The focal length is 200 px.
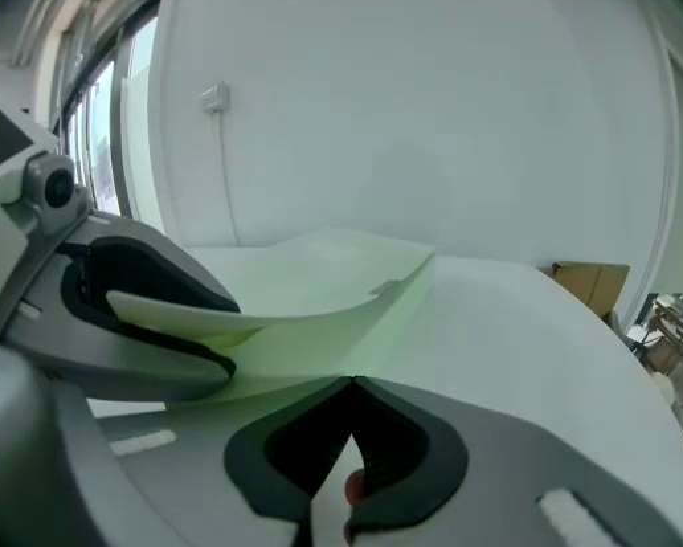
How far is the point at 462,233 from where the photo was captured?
0.51 m

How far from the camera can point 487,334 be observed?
22.6 cm

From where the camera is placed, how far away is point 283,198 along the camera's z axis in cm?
57.8

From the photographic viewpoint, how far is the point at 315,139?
491 millimetres

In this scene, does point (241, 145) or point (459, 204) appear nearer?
point (459, 204)

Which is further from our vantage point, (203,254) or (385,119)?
(203,254)

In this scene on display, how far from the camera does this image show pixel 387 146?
1.518 ft

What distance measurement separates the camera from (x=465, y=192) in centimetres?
46.3

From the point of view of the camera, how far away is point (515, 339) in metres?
0.20

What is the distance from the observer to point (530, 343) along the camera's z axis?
0.19 metres

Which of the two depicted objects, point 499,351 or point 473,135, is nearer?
point 499,351

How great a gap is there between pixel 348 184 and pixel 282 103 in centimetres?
30.9

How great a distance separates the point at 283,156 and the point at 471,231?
1.911 ft

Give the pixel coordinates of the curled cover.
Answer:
(285, 289)

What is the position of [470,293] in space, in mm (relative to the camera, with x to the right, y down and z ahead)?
(225, 34, 308)

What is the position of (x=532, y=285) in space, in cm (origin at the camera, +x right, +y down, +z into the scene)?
(37.4, 2.1, 29.5)

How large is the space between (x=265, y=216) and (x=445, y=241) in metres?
0.56

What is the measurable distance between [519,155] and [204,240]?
1080 mm
